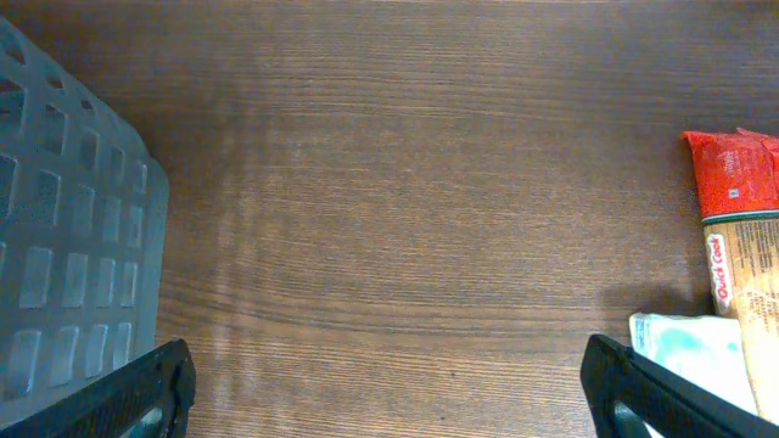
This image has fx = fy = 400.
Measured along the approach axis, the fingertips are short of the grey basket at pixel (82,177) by 13.0 cm.
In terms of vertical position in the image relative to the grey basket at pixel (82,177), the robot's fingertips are further down.
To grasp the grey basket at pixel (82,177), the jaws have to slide left.
